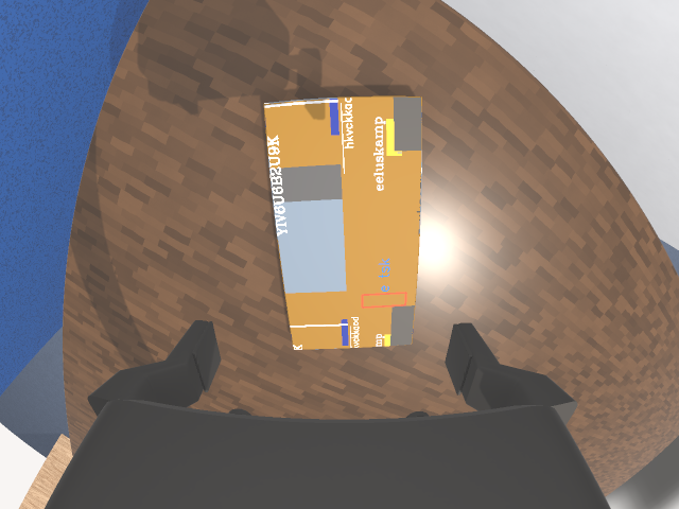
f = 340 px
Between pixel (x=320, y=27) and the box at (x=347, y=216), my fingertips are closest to the box.
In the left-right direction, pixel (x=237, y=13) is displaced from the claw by 77 millimetres to the left.
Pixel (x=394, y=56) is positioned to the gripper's right.
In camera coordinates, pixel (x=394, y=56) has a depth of 224 millimetres.
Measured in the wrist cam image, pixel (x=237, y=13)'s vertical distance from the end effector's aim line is 165 millimetres up.
